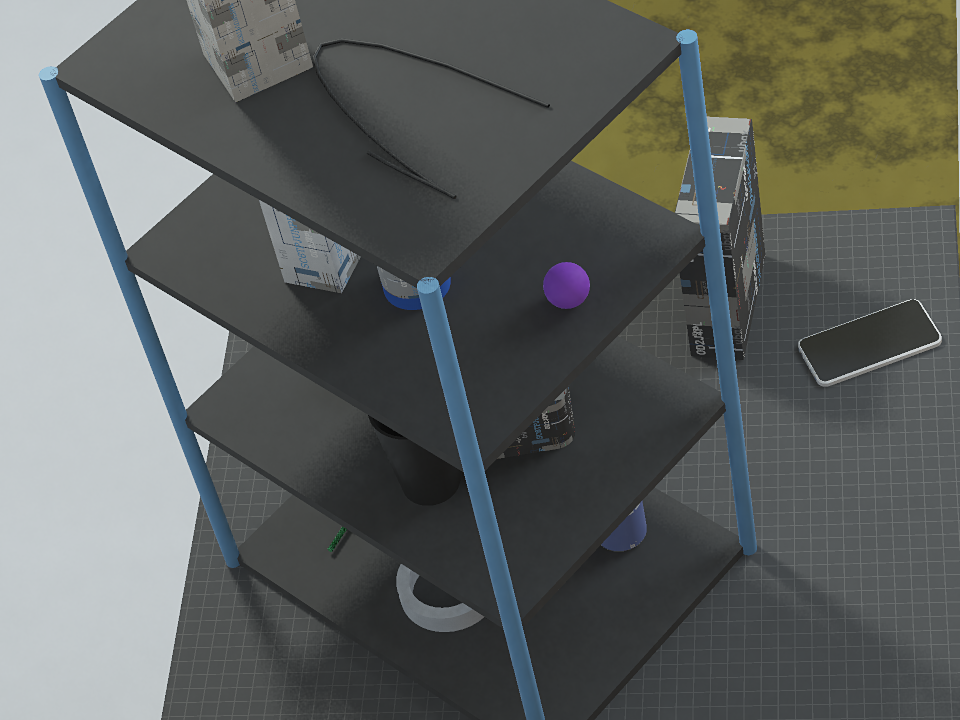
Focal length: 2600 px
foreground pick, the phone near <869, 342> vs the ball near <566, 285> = ball
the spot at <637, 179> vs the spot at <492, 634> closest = spot at <492, 634>
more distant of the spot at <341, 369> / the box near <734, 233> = box near <734, 233>
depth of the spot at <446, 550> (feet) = 8
